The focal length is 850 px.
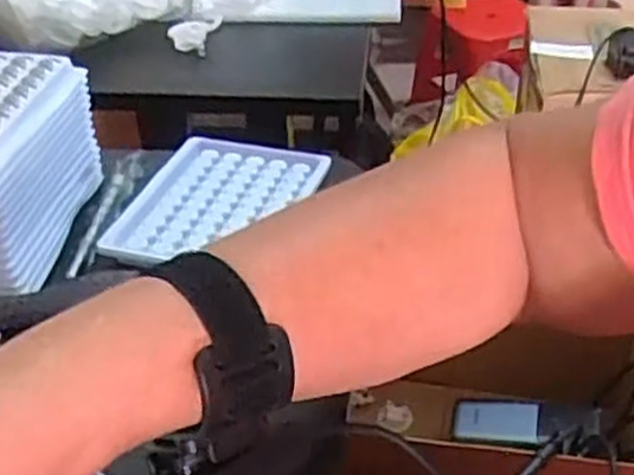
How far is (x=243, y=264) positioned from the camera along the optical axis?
0.30 metres

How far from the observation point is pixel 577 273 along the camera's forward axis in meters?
0.33

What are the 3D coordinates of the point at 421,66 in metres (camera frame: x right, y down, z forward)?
(0.297, -0.472, 2.390)

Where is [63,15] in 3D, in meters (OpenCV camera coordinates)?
(-0.190, -0.166, 0.684)

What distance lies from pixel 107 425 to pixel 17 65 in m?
0.31

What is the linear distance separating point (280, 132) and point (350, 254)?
0.36 m

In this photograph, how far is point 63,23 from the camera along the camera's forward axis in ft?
2.25

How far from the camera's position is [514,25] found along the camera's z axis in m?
2.07

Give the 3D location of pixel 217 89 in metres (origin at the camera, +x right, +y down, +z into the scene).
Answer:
(-0.073, -0.111, 0.669)

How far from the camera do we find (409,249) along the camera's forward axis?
1.067 feet

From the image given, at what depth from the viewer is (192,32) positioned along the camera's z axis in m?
0.71

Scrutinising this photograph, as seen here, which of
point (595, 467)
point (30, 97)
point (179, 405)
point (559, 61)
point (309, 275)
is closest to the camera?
point (179, 405)

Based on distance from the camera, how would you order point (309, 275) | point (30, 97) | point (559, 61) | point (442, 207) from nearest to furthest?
point (309, 275), point (442, 207), point (30, 97), point (559, 61)

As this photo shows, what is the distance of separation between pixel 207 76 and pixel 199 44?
36 mm

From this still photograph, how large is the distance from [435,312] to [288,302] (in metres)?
0.07

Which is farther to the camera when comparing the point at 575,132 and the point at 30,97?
the point at 30,97

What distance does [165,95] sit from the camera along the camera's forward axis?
659 millimetres

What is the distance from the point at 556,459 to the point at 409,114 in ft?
4.30

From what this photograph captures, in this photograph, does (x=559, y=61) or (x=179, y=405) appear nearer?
(x=179, y=405)

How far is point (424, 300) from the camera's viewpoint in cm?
32.5

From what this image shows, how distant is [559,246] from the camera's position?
0.33 meters

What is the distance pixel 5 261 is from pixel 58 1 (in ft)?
0.99

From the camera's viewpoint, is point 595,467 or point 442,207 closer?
point 442,207
